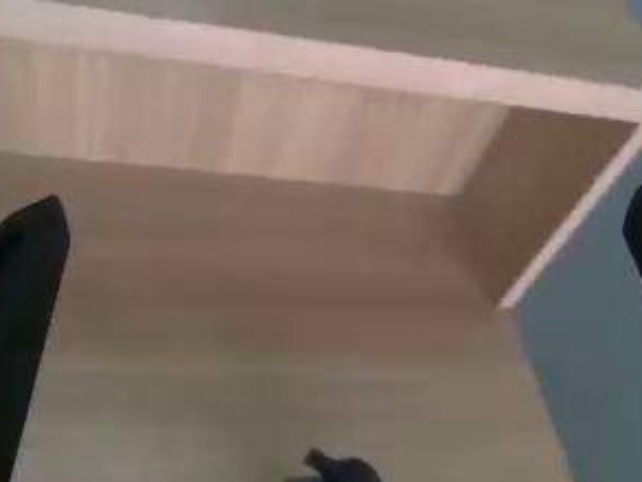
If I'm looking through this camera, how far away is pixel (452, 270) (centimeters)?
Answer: Estimated at 72.1 cm.
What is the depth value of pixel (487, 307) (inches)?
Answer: Close to 28.0 in.
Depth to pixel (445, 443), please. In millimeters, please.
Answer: 606 mm or so.
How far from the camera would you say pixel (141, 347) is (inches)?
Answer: Estimated at 22.1 in.
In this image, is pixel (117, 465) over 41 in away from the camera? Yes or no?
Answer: no
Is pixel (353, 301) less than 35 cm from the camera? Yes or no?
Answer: no
